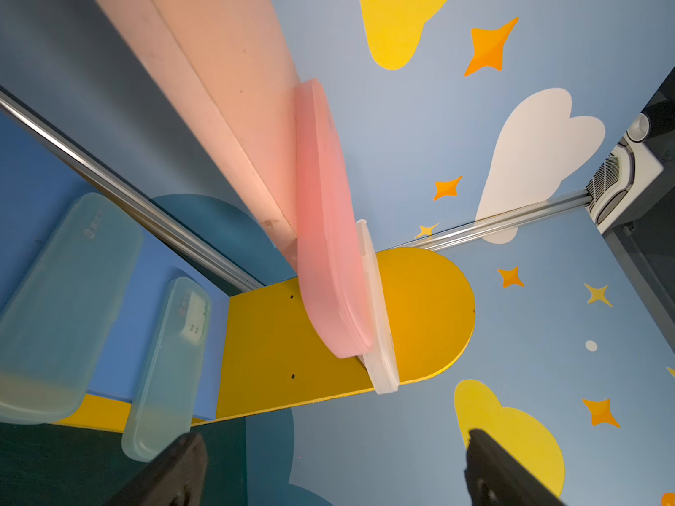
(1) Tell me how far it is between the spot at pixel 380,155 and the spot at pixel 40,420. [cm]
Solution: 51.5 cm
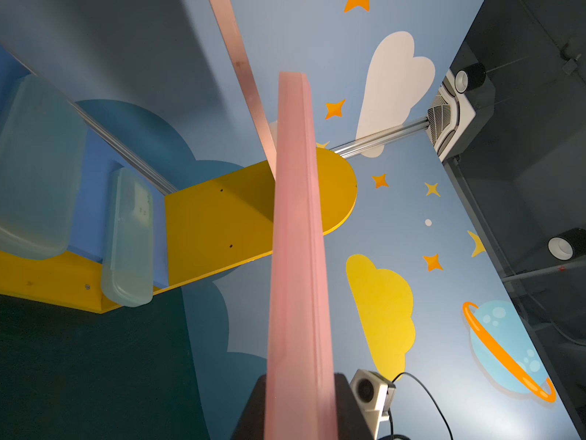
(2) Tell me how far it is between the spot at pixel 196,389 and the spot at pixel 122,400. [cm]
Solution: 26.2 cm
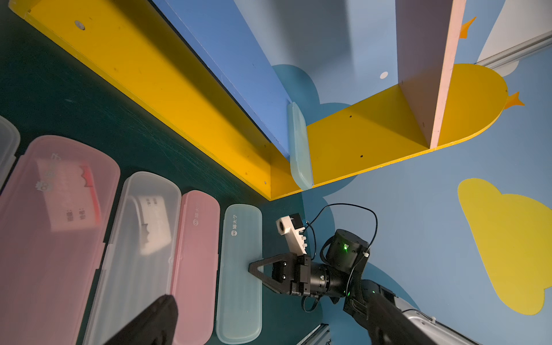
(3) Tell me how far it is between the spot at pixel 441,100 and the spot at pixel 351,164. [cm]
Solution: 20.1 cm
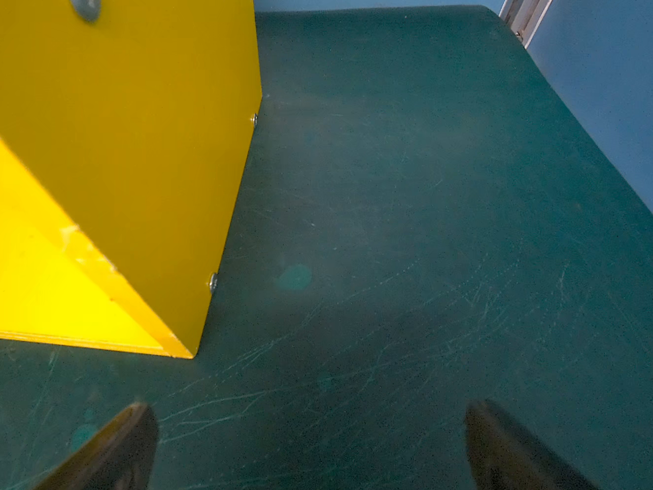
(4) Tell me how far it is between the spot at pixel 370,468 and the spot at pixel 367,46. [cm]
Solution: 33.4 cm
